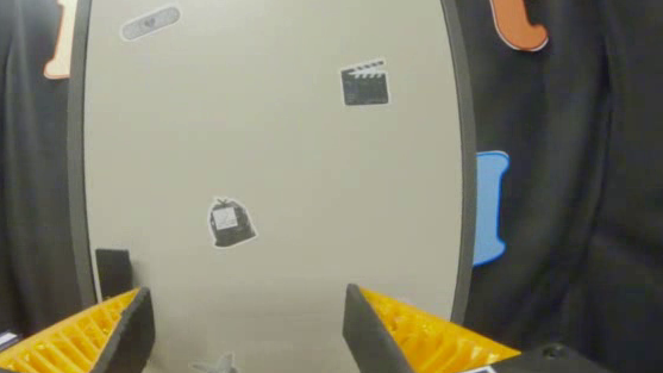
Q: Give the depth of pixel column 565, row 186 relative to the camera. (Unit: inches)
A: 38 in
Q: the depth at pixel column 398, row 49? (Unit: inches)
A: 14 in
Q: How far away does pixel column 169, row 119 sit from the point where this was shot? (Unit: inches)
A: 12 in
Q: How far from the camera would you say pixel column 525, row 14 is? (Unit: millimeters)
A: 929 mm
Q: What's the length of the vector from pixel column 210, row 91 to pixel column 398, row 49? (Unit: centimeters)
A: 18 cm
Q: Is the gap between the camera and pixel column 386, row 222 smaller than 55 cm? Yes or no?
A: yes
